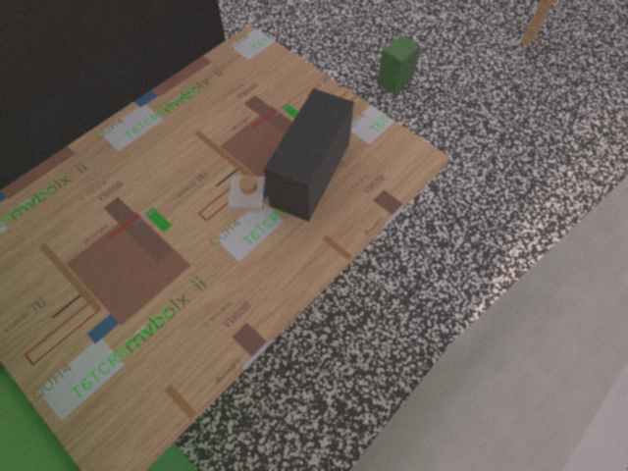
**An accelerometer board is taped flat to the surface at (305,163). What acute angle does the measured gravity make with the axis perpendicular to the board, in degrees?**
0

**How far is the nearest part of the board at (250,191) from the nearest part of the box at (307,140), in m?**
0.013

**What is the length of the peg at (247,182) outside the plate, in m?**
0.019

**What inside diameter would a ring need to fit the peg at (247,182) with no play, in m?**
0.033

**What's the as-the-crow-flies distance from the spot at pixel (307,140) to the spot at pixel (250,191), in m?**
0.156

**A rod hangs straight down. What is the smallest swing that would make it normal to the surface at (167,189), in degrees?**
0

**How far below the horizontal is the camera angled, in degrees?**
62

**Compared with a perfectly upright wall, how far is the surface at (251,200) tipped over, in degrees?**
90

